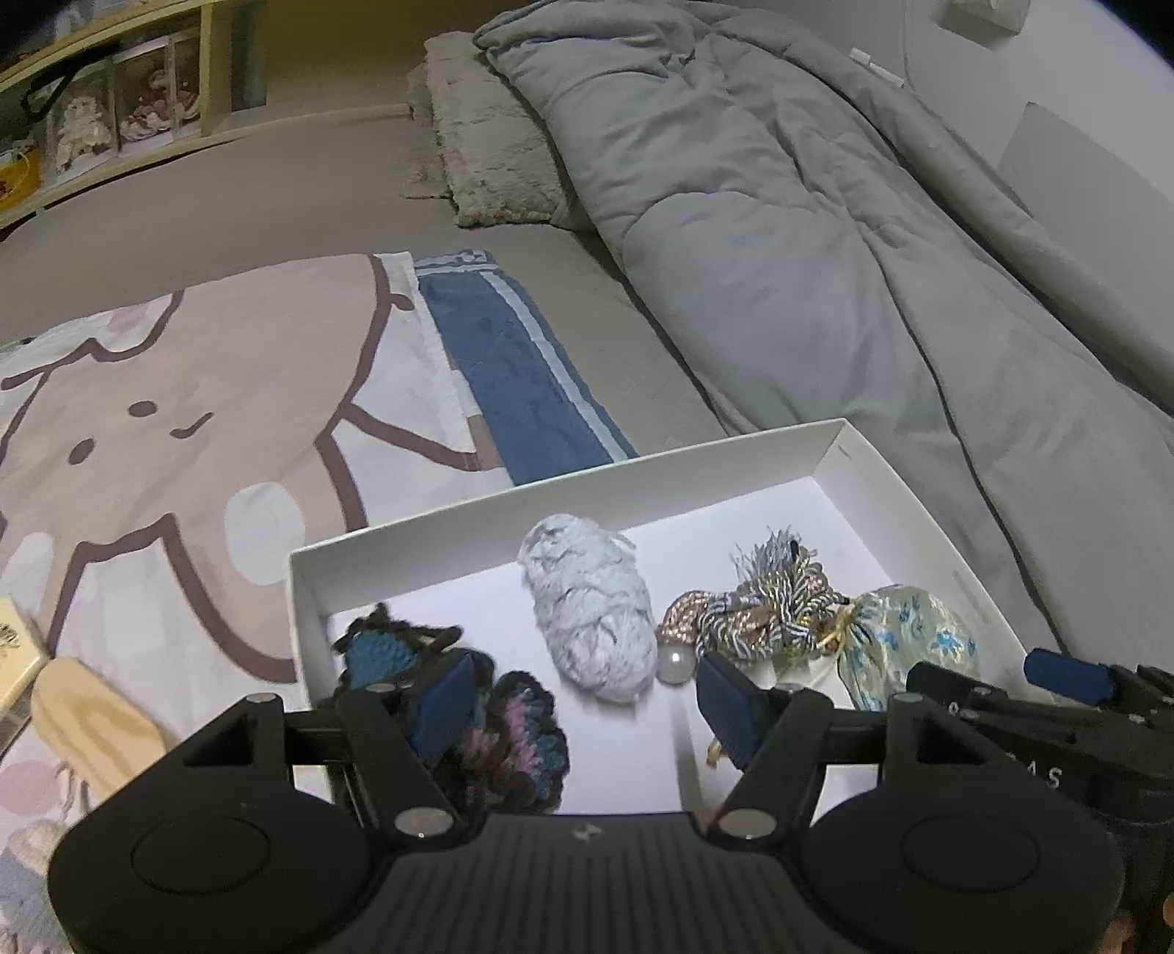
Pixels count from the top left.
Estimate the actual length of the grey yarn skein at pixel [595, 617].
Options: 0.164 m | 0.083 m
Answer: 0.083 m
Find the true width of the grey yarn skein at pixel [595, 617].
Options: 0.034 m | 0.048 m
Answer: 0.048 m
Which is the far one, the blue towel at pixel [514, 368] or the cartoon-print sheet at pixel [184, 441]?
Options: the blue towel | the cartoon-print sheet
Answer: the blue towel
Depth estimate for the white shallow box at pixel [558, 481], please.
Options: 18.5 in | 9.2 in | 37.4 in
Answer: 9.2 in
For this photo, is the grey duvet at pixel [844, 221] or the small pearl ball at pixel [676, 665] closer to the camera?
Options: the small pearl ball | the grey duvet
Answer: the small pearl ball
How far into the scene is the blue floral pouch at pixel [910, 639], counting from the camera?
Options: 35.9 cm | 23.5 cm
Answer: 23.5 cm
